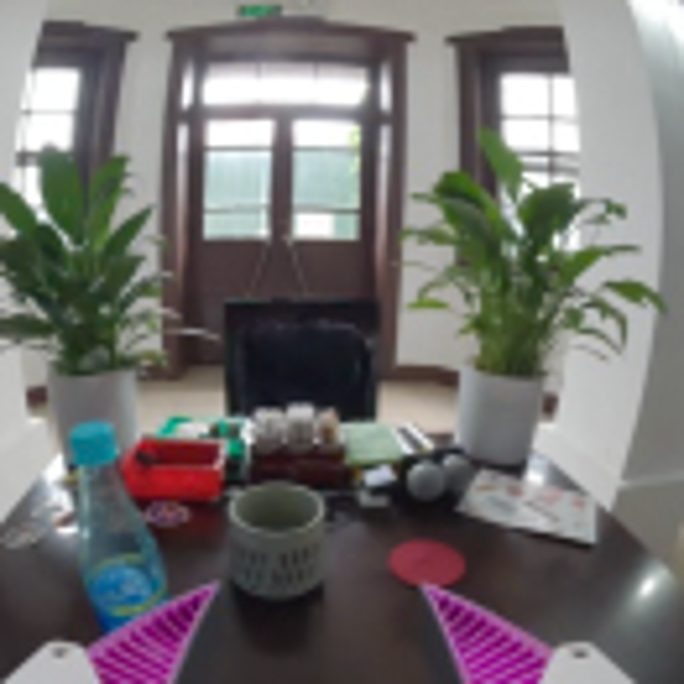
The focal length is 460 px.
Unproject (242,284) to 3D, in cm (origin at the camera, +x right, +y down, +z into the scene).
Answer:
(-84.7, -51.2, 387.1)

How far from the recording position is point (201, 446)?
64.3 centimetres

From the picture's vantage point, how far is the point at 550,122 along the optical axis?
2.93m

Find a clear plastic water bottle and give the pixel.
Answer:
(112, 540)

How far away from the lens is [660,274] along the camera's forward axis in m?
1.08

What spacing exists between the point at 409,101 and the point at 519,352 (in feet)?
10.38

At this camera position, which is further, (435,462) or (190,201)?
(190,201)

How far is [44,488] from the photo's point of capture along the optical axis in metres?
0.57

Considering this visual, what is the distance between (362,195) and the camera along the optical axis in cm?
366.7

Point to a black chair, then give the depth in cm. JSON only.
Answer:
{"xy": [300, 357], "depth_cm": 115.3}

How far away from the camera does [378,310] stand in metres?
1.29

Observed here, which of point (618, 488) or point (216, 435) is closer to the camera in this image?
point (216, 435)

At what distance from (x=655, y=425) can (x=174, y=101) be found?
12.190ft

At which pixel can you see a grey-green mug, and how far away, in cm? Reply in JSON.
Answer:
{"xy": [279, 540], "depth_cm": 38.3}

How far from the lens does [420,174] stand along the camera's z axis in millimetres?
3379

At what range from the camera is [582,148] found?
1385 millimetres

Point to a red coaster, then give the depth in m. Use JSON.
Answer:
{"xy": [430, 566], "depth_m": 0.467}

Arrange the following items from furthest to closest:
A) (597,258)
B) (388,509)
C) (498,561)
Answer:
(597,258), (388,509), (498,561)

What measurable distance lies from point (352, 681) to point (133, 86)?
403.5cm

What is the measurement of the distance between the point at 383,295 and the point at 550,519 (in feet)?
10.15

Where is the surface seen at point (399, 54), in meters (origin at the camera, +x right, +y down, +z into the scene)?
(0.488, -2.350, 3.116)
